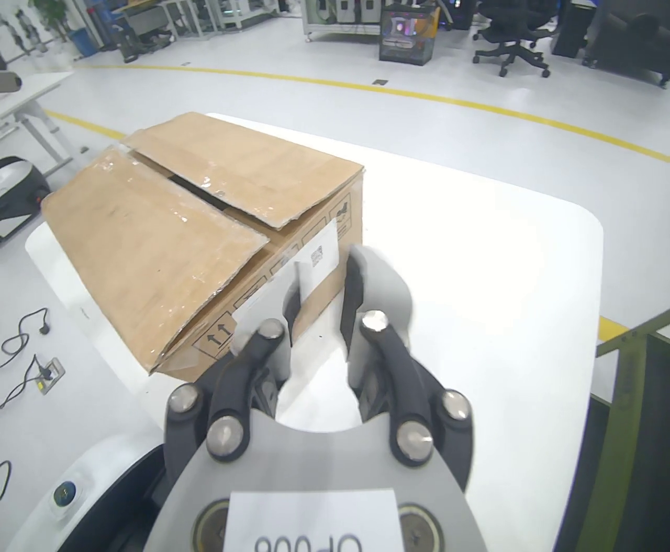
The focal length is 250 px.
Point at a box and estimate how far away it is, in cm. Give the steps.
Position in the image: (178, 225)
Edges: (98, 304), (342, 159)
Apparent size = sqrt((342 - 98)^2 + (304 - 159)^2) = 284 px
Actual size ≈ 24.2 cm
Distance = focal length * actual size / apparent size = 250 * 24.2 / 284 = 21.3 cm
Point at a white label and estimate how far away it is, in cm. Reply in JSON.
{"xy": [341, 520], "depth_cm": 4.4}
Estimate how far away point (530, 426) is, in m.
0.237
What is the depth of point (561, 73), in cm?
201.3
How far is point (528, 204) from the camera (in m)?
0.398
